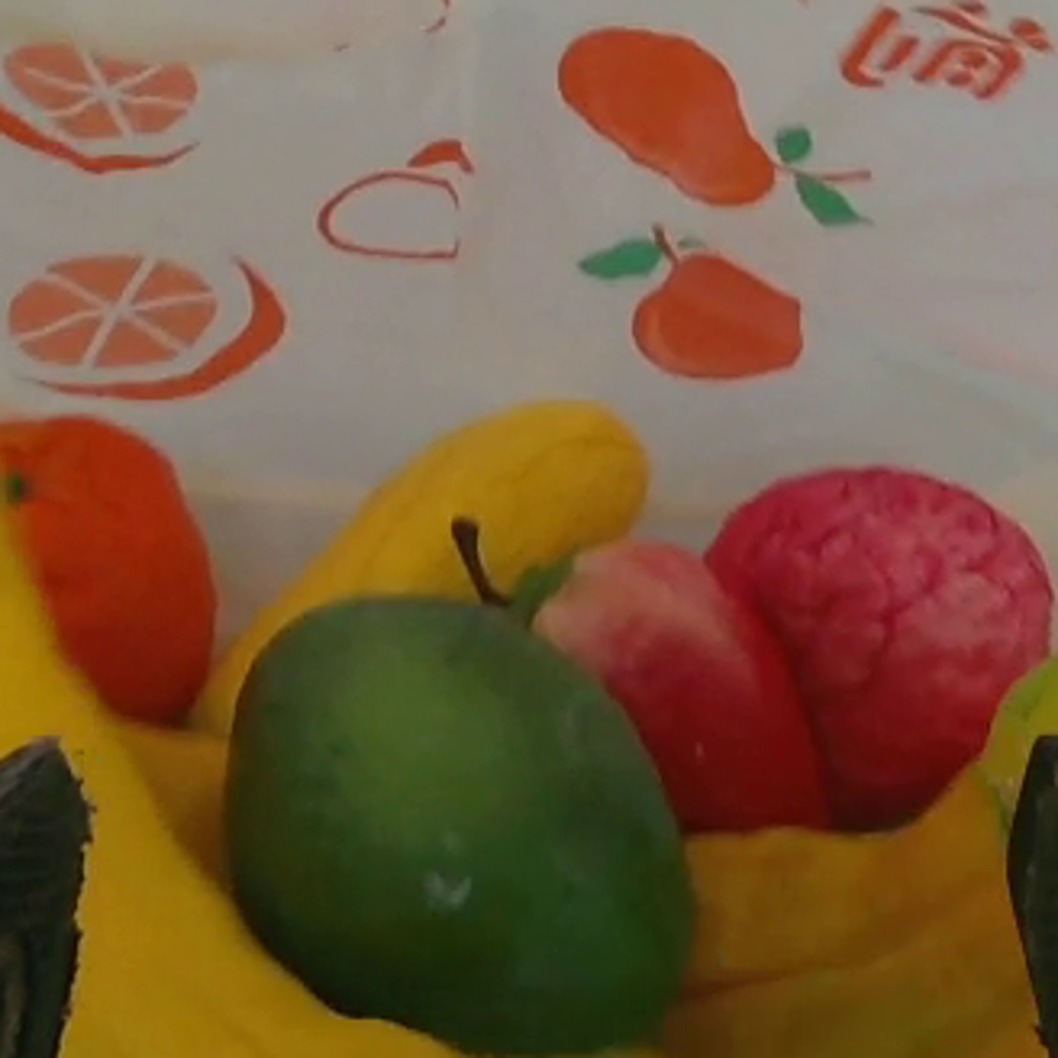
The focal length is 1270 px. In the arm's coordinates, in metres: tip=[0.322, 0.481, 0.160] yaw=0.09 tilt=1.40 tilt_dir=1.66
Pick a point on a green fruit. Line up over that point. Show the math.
Green fruit: pixel (449, 824)
Spot straight below the gripper: below the image
Offset right in the image: about -0.011 m
Offset up in the image: about 0.041 m
Image right, in the arm's axes = (cos(yaw), sin(yaw)) = (cos(0.09), sin(0.09)) = (0.996, 0.090)
Image up, in the arm's axes = (-sin(yaw), cos(yaw)) = (-0.090, 0.996)
Move = offset right * image right + offset up * image up = -0.011 * (0.996, 0.090) + 0.041 * (-0.090, 0.996) = (-0.015, 0.040) m
Goal = tip + move = (0.322, 0.481) + (-0.015, 0.040) = (0.307, 0.521) m
Length of the move = sqrt((-0.015)^2 + 0.040^2) = 0.043 m
Lined up already (within 0.02 m)? 0.043 >= 0.02, so no
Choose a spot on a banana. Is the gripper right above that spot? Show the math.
Banana: pixel (549, 475)
Spot straight below the gripper: below the image
Offset right in the image: about 0.004 m
Offset up in the image: about 0.150 m
Image right, in the arm's axes = (cos(yaw), sin(yaw)) = (cos(0.09), sin(0.09)) = (0.996, 0.090)
Image up, in the arm's axes = (-sin(yaw), cos(yaw)) = (-0.090, 0.996)
Move = offset right * image right + offset up * image up = 0.004 * (0.996, 0.090) + 0.150 * (-0.090, 0.996) = (-0.010, 0.150) m
Goal = tip + move = (0.322, 0.481) + (-0.010, 0.150) = (0.312, 0.631) m
Length of the move = sqrt((-0.010)^2 + 0.150^2) = 0.150 m
Lined up (within 0.02 m)? 0.150 >= 0.02, so no
